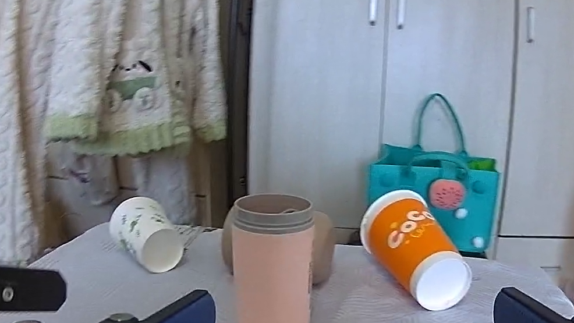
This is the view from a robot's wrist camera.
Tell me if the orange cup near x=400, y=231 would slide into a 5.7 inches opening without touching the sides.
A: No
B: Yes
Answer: B
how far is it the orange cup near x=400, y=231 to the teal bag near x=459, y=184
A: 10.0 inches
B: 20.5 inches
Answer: B
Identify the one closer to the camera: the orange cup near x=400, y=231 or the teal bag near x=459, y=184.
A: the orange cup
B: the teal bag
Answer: A
